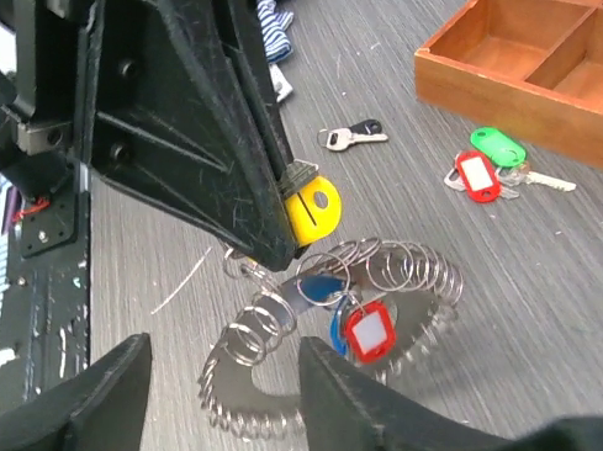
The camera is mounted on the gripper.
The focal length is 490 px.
**Counting sideways only, which of the green key at [504, 152] or the red-tagged key at [370, 335] sits farther from the right side of the frame?**
the red-tagged key

**If I tell someone to run a cable straight from the camera to one object, which needs more cable, the green key at [504, 152] or the yellow tag at [313, 207]?**
the green key

**On a mirror-reversed display of this view, which side of the green key at [504, 152] would the red-tagged key at [370, 335] show up on, left or right?**
right

**If the only one of the green key at [504, 152] and the yellow tag at [313, 207] left unmoved is the one nearest the lens, is the yellow tag at [313, 207] left unmoved?**
yes

